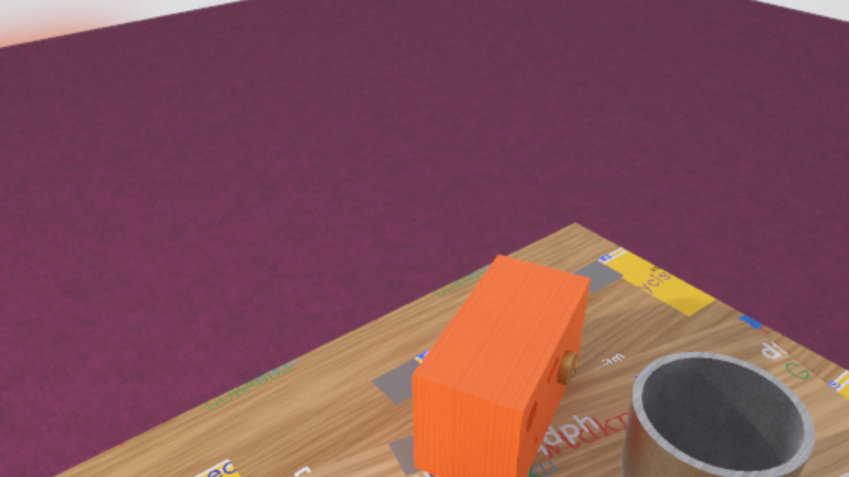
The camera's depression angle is 33°.
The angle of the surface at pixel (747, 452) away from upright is 6°.
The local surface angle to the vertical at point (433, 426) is 0°.
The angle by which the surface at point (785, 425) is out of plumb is 2°.
